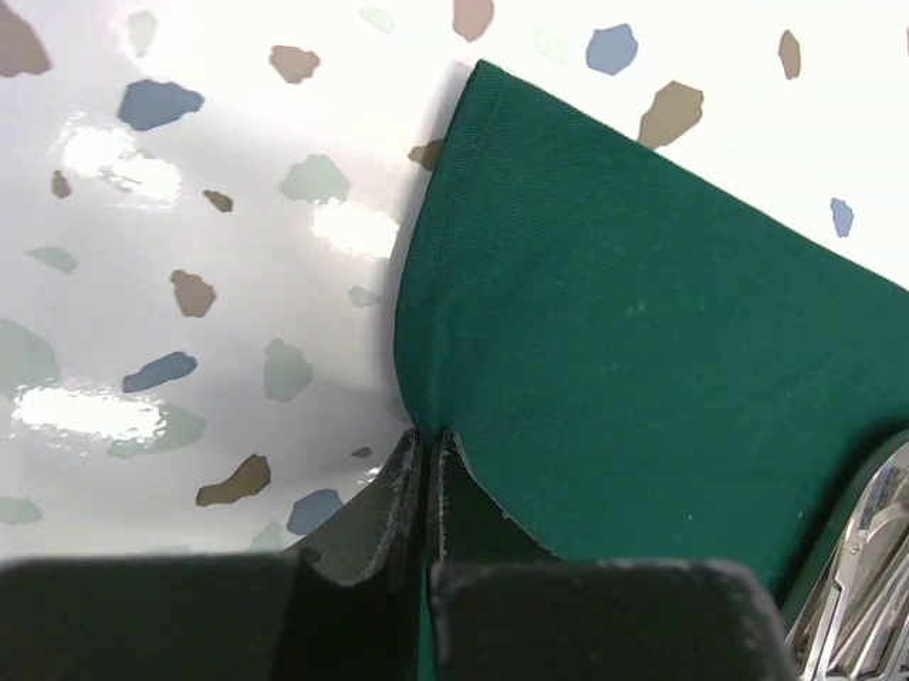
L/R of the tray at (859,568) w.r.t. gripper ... right
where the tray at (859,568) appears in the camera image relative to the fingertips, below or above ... below
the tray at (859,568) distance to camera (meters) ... 0.22
